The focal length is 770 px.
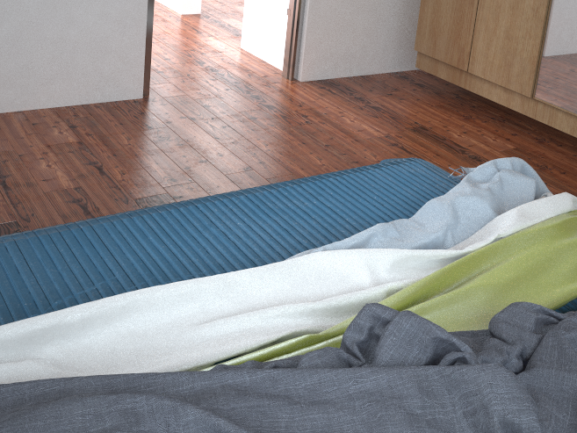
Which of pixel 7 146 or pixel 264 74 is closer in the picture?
pixel 7 146

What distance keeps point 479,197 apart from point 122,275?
3.27ft

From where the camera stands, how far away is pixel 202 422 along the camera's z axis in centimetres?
126

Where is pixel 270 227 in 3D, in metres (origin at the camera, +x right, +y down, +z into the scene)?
(-0.05, 0.03, 2.14)

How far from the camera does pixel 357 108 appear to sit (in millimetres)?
3997

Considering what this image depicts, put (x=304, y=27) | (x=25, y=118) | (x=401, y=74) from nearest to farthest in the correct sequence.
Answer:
1. (x=25, y=118)
2. (x=304, y=27)
3. (x=401, y=74)

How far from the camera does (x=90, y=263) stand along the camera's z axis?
6.28 feet

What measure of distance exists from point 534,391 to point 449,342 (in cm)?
18

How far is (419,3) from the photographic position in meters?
4.54

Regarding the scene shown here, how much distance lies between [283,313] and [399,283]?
0.94 feet

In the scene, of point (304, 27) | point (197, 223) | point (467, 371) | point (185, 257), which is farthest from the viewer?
point (304, 27)

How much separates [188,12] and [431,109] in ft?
7.51

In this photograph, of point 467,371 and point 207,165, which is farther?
point 207,165

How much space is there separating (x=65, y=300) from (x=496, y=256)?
3.33 feet

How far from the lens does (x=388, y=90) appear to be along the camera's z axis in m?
4.34

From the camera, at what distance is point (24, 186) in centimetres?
290

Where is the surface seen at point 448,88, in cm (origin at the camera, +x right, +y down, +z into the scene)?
(95, -74, 447)

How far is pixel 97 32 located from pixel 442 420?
278cm

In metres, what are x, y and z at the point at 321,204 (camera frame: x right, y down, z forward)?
(0.10, -0.04, 2.29)

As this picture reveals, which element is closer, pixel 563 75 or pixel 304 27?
pixel 563 75

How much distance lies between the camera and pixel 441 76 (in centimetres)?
422

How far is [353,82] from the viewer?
4392mm

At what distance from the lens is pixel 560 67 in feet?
11.5
